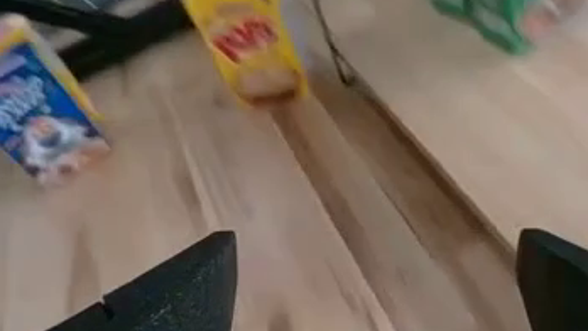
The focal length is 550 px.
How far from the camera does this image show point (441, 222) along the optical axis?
376mm

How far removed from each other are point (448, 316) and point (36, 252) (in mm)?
358

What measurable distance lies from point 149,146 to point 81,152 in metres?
0.063

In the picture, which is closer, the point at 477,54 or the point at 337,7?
the point at 477,54

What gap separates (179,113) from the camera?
22.36 inches

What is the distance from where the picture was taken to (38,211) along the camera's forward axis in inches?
21.07

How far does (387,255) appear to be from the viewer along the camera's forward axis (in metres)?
0.373

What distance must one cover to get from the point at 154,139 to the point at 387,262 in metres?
0.285

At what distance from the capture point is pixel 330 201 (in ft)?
1.385

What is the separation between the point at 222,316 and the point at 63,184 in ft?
1.645

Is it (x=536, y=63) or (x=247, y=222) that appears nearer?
(x=536, y=63)

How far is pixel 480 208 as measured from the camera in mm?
321

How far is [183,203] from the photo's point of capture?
1.559 feet

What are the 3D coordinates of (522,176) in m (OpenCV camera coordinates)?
(0.139, 0.007, 0.324)

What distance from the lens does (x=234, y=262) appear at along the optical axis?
10.4 cm

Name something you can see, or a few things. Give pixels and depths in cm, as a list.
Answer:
- yellow box (240, 22): 46.7 cm
- blue box (26, 107): 49.8 cm

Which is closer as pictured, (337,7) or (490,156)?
(490,156)

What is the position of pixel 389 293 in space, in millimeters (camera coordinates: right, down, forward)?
(62, 82, 354)
